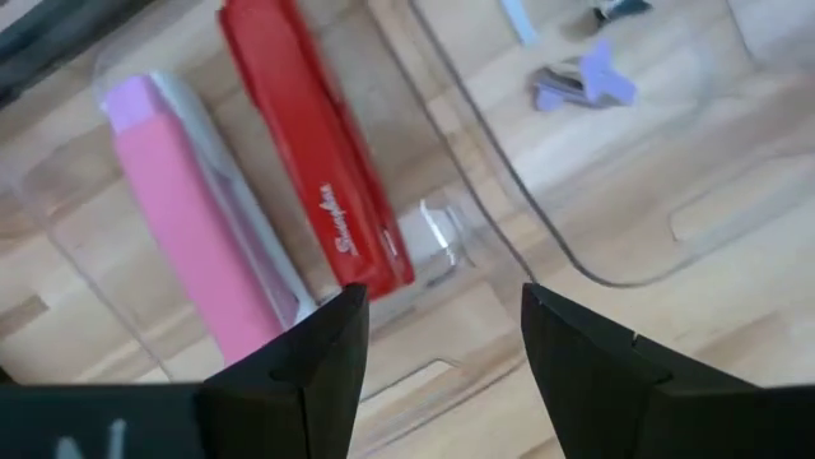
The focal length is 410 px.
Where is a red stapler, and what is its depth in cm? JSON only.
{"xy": [318, 191], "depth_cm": 20.0}
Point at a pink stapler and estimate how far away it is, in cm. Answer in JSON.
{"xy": [191, 230], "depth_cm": 19.2}
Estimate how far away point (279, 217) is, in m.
0.26
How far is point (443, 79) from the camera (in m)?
0.25
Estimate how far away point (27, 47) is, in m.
0.22
